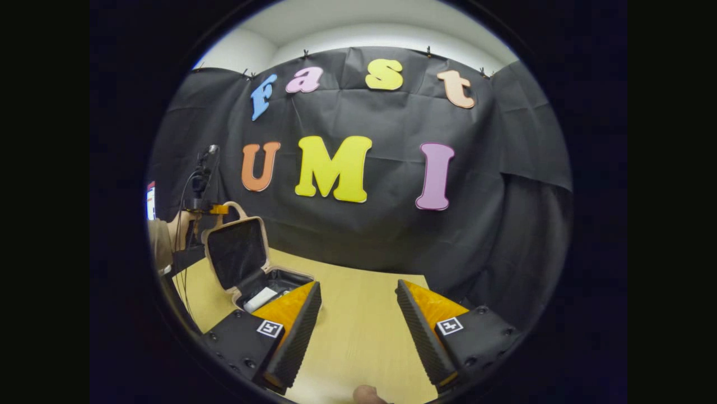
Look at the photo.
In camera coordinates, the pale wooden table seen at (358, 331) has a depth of 43 centimetres.
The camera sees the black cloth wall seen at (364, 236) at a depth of 79 centimetres.
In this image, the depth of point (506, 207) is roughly 68 centimetres.
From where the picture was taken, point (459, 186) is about 71 centimetres away.
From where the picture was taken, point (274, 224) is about 92 centimetres away.
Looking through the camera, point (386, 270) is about 81 centimetres away.
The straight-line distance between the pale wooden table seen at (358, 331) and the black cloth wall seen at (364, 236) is 46 centimetres.
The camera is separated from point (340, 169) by 77 centimetres.
